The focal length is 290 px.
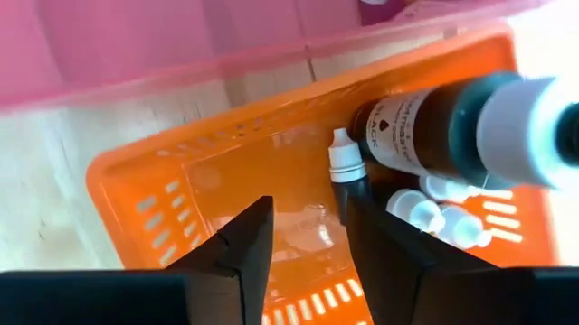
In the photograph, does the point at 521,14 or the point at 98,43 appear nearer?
the point at 98,43

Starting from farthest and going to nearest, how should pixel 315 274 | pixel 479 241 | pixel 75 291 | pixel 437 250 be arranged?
1. pixel 315 274
2. pixel 479 241
3. pixel 437 250
4. pixel 75 291

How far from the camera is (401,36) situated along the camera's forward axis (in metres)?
0.156

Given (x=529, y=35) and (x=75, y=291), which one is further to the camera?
(x=529, y=35)

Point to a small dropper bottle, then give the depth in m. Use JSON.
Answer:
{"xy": [346, 176], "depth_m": 0.141}

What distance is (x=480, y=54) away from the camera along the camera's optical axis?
0.108 metres

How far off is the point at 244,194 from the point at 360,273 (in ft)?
0.246

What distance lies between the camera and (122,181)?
9.6cm

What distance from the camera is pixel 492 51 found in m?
0.106

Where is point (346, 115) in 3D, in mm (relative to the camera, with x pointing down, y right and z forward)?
(-23, 30, 152)

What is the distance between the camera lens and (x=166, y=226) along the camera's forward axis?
115 millimetres

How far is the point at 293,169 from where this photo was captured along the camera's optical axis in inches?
6.00

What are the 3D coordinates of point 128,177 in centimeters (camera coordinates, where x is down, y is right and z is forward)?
(0.6, -5.4, 9.9)

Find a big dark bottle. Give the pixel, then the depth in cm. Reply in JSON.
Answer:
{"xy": [425, 135], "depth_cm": 9.2}

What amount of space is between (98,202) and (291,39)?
112 mm

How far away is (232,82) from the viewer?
146 millimetres

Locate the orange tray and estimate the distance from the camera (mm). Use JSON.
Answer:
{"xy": [136, 195], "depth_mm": 101}

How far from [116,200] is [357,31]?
13.5cm

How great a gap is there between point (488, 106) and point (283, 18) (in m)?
0.106

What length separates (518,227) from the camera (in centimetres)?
12.7
